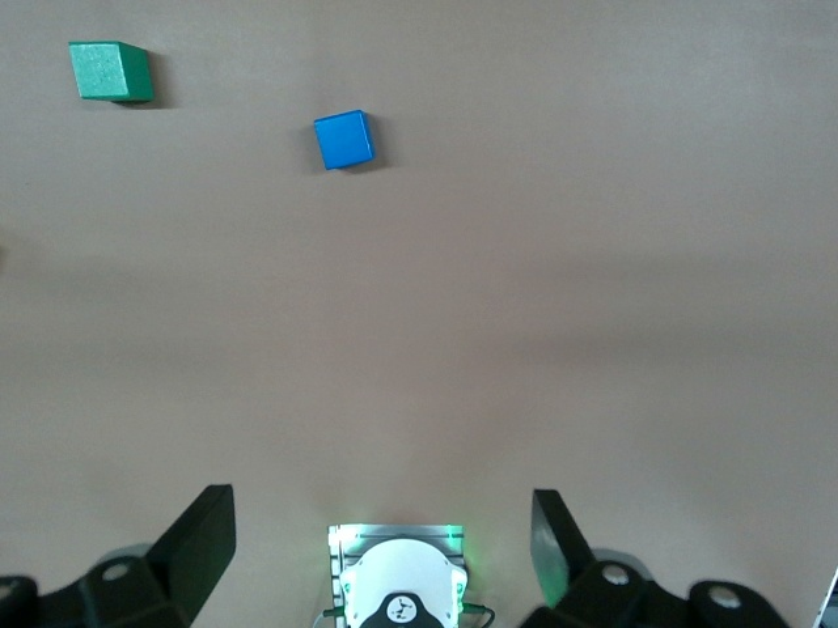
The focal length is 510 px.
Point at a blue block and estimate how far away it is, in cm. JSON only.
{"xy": [345, 138], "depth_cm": 51.2}
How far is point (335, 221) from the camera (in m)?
0.584
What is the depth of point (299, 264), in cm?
60.0
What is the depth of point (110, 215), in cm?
57.8
